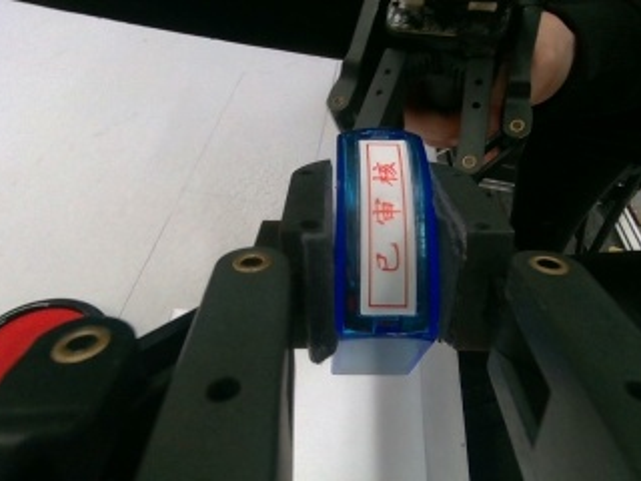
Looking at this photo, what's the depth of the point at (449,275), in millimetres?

88 millimetres.

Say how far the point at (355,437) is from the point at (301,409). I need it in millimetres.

31 millimetres.

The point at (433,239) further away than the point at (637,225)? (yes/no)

No.

